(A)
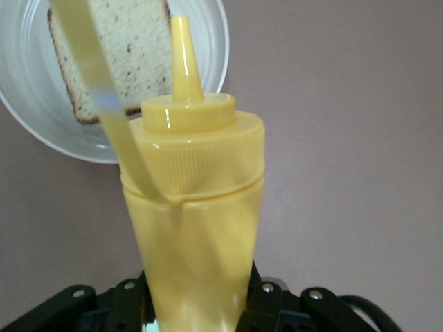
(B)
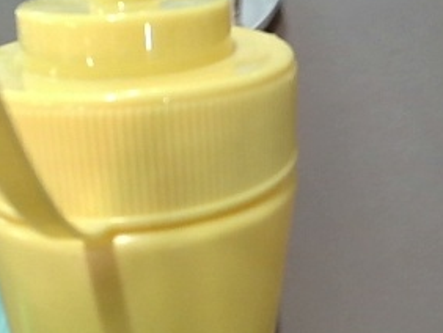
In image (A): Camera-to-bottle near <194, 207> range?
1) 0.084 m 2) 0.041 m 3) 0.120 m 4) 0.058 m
1) 0.084 m
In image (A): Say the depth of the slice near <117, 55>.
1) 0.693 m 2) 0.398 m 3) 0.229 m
3) 0.229 m
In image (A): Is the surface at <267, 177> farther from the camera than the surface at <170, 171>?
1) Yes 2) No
1) Yes
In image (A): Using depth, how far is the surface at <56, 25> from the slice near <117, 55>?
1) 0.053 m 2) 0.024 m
1) 0.053 m
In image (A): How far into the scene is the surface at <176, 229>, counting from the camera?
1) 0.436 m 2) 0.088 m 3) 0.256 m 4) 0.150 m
2) 0.088 m
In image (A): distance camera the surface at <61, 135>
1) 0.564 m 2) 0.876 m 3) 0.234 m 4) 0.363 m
3) 0.234 m
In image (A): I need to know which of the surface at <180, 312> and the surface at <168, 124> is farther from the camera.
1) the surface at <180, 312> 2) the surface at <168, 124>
1) the surface at <180, 312>
